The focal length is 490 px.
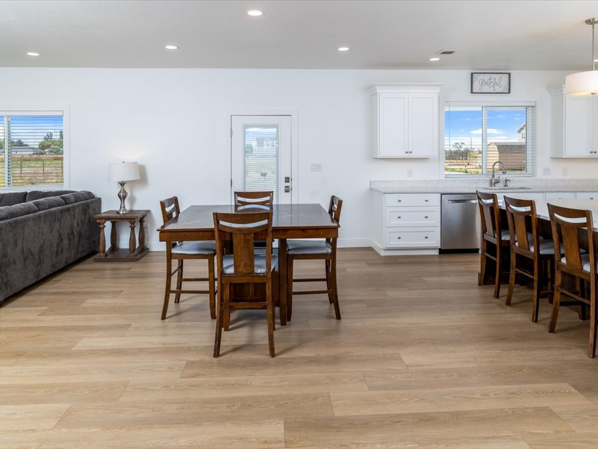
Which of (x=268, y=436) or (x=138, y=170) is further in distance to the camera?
(x=138, y=170)

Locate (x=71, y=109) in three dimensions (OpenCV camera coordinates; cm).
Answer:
(-299, -151, 646)

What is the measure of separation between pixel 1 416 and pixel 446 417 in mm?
2075

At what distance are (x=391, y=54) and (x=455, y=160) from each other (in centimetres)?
198

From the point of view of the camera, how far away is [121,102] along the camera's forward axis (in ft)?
21.3

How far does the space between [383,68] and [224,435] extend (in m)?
5.55

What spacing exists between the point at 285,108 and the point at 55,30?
9.55 ft

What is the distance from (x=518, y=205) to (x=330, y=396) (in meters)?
2.25

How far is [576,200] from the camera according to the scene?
4505 mm

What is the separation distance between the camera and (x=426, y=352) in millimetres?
3078

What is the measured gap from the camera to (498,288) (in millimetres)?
4269

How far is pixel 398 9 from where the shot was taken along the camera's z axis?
410 cm

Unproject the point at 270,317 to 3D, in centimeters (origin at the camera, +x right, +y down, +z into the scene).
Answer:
(-18, 57, 305)

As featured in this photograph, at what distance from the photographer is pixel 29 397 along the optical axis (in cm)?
250

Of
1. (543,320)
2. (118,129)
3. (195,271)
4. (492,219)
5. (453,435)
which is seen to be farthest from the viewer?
(118,129)

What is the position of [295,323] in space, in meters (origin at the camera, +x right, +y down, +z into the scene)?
(-0.03, 0.73, 3.67)

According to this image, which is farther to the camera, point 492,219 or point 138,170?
point 138,170

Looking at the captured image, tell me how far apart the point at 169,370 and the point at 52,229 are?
301cm

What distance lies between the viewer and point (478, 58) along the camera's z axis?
19.6ft

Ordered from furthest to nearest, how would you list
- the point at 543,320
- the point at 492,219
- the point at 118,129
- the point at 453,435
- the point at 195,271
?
the point at 118,129
the point at 195,271
the point at 492,219
the point at 543,320
the point at 453,435

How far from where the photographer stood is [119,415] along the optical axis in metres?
2.31

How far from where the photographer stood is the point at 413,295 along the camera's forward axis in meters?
4.41

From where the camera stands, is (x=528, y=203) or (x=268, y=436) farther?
(x=528, y=203)
